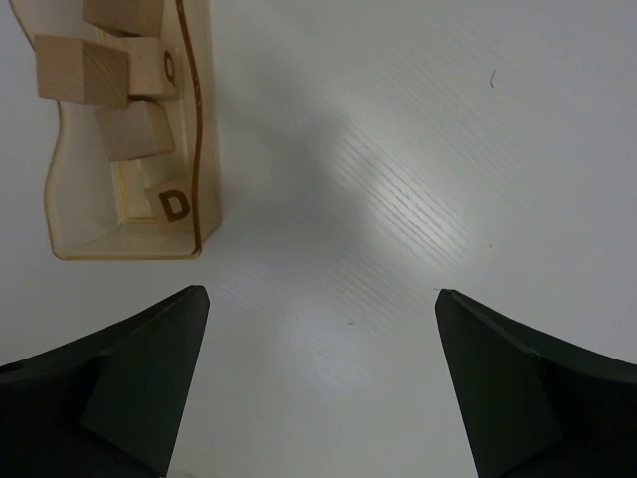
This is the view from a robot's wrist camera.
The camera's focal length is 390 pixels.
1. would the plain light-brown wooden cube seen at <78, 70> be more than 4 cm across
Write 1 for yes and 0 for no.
0
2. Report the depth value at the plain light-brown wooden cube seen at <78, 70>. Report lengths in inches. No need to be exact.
7 in.
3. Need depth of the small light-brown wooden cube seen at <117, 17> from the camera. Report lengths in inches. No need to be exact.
8 in.
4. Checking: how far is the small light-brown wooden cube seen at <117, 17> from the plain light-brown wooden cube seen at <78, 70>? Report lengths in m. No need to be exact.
0.05 m.
